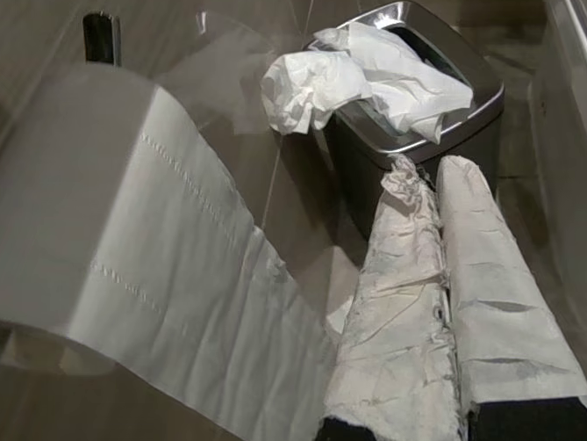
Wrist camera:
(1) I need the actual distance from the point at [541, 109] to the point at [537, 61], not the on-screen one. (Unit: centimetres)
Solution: Around 18.7cm, point to point.
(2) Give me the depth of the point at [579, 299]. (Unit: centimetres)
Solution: Maybe 69.1cm.
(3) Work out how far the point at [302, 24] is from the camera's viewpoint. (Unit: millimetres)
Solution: 718mm or so.
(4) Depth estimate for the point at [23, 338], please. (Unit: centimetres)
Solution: Around 19.4cm.
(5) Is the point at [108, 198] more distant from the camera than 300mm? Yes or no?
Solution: No.
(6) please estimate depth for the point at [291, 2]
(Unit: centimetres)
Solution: It's roughly 67.9cm from the lens.
